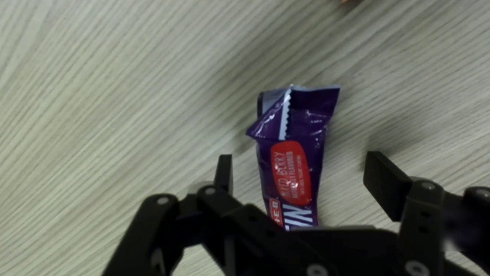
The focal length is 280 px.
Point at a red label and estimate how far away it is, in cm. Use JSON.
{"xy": [288, 158], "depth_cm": 14.9}
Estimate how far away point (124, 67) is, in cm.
17.4
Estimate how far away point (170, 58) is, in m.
0.168
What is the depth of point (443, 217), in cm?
9.5
